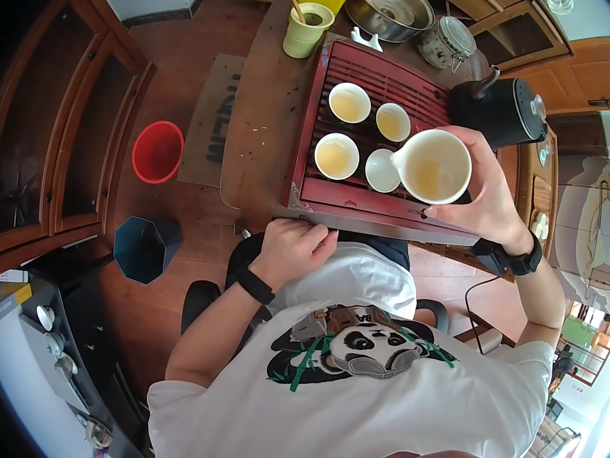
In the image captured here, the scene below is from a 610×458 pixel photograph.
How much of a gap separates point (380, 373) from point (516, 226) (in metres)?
0.210

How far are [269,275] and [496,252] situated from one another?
309 millimetres

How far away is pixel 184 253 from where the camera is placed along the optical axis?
0.935 metres

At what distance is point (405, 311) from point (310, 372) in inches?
11.32

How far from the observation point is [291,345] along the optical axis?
25.7cm

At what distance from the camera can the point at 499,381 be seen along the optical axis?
14.3cm

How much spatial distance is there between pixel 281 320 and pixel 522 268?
1.102ft

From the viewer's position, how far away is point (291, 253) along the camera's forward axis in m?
0.294

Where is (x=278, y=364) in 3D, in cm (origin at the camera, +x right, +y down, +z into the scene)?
(-3.2, 14.3, 21.9)

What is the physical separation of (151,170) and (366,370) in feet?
3.057

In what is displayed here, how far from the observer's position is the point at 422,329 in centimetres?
28.3

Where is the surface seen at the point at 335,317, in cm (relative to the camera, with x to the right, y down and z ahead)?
(3.9, 11.8, 29.4)

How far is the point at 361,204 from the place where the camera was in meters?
0.315

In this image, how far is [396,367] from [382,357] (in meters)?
0.020

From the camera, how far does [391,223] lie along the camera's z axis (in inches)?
13.22

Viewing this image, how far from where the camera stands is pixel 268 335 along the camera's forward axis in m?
0.294

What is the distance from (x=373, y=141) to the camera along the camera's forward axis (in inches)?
12.05

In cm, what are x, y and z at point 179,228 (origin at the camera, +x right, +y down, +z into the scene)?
(-55.6, -0.3, 92.6)
